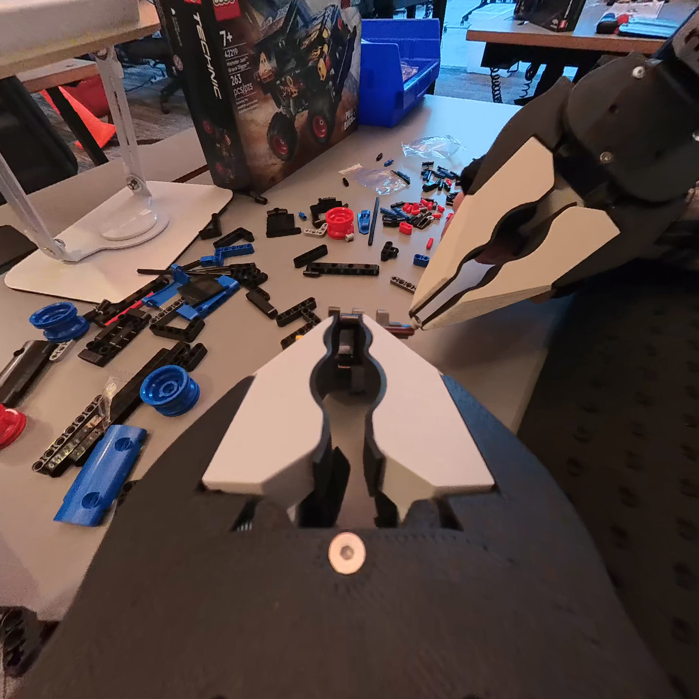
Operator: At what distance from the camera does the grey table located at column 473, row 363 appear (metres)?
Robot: 0.221 m
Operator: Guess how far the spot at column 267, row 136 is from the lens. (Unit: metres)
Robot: 0.356 m
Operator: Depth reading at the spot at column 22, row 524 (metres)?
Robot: 0.171 m
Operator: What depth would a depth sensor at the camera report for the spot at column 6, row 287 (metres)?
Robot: 0.301 m
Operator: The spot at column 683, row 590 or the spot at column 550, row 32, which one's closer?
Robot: the spot at column 683, row 590
